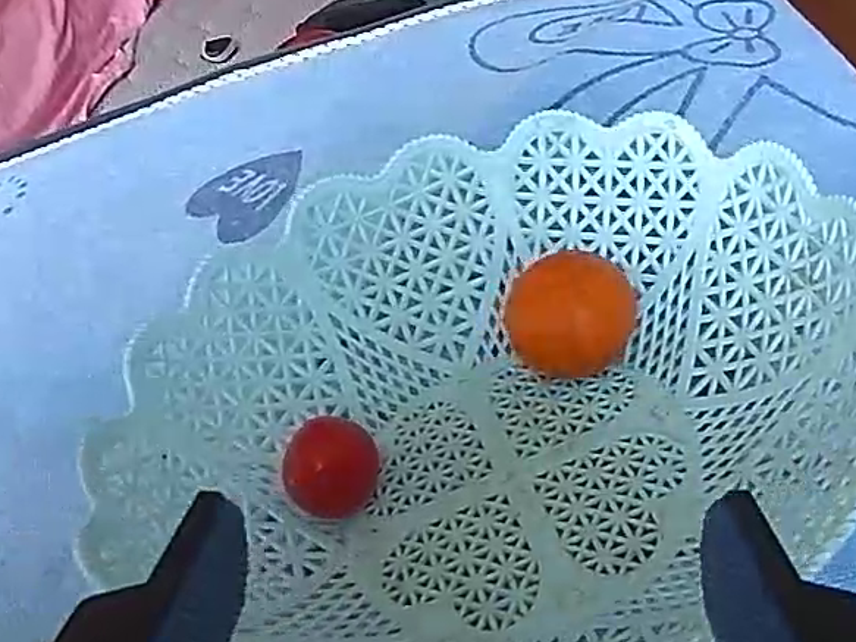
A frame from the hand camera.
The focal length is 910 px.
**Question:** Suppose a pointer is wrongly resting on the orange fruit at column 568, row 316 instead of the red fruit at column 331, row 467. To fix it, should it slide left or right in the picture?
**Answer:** left

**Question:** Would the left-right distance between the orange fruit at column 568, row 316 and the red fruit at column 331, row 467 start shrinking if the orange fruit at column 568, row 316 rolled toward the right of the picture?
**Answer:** no

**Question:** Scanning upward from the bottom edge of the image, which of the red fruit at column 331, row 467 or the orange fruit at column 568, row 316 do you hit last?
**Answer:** the orange fruit

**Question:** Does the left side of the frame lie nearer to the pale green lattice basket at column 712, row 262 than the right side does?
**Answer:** no

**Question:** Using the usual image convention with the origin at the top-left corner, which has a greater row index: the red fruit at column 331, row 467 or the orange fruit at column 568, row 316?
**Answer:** the red fruit

